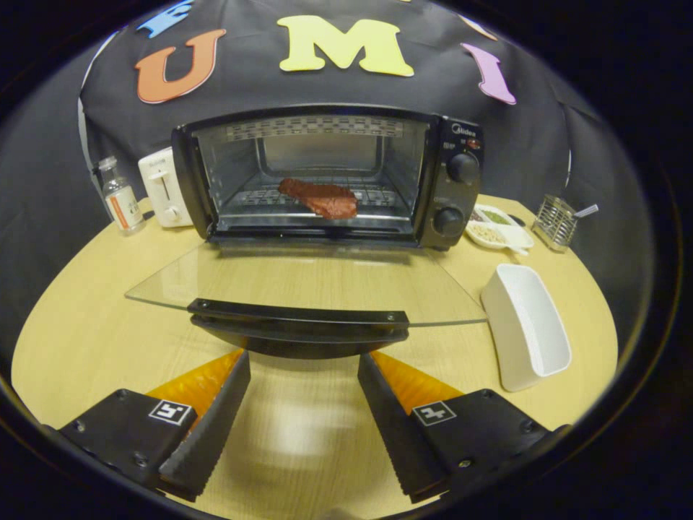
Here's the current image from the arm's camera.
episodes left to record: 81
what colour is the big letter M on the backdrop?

Yellow

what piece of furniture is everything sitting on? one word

Table

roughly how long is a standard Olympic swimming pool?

An Olympic swimming pool is 50 metres long.

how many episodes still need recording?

81 episodes

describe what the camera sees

A two-fingered gripper faces an open toaster oven with a reddish-brown piece of what looks like meat inside, with a few kitchen items around it and colourful letters on a black backdrop.

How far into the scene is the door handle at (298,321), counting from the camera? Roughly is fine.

111 mm.

